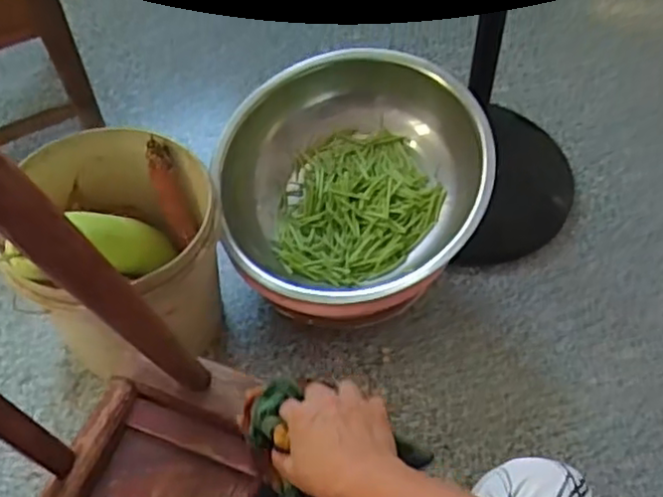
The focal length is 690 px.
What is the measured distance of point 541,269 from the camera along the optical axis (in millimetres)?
1085

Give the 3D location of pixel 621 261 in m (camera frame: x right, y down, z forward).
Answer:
(0.462, 0.021, 1.097)

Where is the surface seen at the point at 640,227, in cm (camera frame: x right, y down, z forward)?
(51.1, -3.5, 114.0)

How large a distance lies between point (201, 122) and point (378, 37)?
1.389ft

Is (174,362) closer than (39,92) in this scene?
Yes

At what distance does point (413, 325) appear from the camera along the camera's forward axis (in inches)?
40.35

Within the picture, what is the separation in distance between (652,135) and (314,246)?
2.332ft

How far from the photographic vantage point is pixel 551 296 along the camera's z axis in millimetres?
1053

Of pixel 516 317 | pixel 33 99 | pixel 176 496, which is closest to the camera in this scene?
pixel 176 496

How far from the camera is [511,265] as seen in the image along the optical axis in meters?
1.091

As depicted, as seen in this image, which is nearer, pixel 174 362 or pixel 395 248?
pixel 174 362

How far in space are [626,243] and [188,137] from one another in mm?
769

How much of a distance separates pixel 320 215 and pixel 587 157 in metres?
0.548

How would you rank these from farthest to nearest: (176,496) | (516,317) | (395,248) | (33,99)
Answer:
(33,99) → (516,317) → (395,248) → (176,496)

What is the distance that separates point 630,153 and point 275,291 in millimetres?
741

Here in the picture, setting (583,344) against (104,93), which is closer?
(583,344)

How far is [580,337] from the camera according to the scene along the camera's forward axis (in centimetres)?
101.3

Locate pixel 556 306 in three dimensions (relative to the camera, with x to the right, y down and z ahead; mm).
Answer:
(340, 88, 1042)

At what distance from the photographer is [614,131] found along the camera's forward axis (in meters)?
1.266

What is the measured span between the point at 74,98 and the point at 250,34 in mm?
421

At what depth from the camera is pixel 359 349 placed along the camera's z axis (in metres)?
1.001

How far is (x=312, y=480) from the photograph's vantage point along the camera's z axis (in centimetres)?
49.5

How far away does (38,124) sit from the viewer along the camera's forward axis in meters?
1.213
